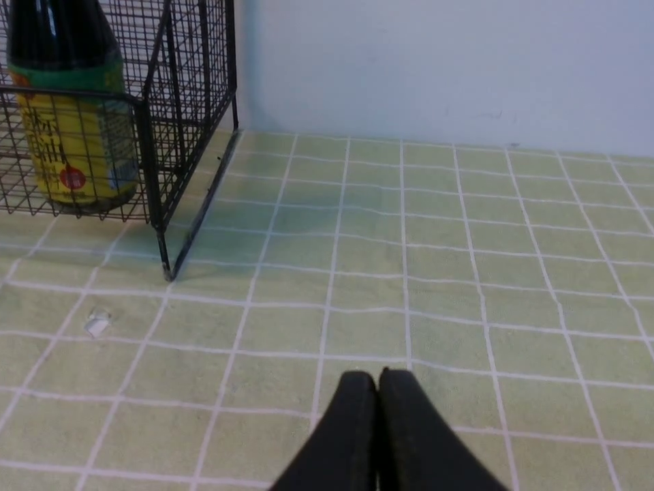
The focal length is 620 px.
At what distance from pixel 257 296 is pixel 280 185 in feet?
0.471

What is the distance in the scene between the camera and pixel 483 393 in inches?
13.12

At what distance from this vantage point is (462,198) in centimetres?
50.9

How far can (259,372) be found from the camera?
339 mm

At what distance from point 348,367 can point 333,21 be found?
0.326 metres

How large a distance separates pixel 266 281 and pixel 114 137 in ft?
0.413

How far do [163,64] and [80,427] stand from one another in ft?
0.685

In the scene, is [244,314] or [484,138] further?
[484,138]

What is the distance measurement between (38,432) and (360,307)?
0.611 ft

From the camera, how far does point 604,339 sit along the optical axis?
14.72 inches

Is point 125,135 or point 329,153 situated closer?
point 125,135

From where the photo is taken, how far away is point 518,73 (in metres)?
0.556

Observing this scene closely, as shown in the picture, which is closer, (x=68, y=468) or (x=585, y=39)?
(x=68, y=468)

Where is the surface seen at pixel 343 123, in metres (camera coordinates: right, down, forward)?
(0.016, -0.117, 0.596)

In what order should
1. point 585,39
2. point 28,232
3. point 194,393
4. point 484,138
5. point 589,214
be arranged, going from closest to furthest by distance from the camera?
point 194,393 → point 28,232 → point 589,214 → point 585,39 → point 484,138

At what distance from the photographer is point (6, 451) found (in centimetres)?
29.3

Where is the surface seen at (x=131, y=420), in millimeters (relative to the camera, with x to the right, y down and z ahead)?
(-97, 86, 310)

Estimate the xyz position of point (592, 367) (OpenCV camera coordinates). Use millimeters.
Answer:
(155, 71, 353)

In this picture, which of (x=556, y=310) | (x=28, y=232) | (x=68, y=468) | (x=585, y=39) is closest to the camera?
(x=68, y=468)

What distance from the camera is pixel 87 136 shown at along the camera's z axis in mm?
360

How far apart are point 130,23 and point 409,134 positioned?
0.266 metres

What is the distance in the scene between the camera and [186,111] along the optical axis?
0.464m

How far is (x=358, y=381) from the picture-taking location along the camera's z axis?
0.108m
